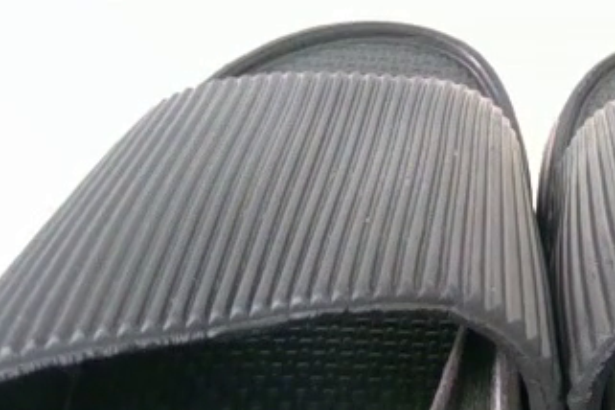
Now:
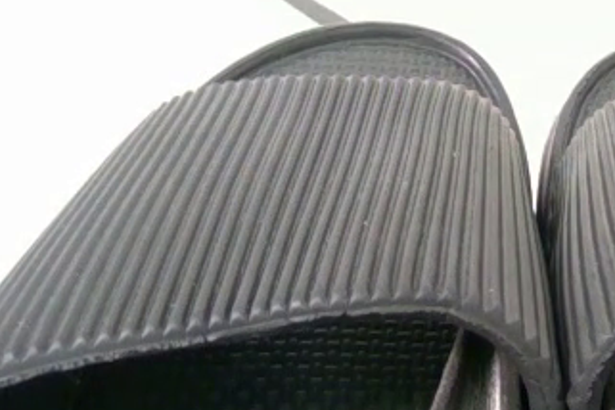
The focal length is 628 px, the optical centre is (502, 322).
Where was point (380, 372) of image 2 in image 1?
moved
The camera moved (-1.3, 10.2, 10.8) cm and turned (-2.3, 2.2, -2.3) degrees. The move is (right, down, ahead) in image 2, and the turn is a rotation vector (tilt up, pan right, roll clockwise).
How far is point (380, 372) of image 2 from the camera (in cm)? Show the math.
Same point in image 1: it moved, so can't triangulate
Depth by eye ≈ 10.9 cm
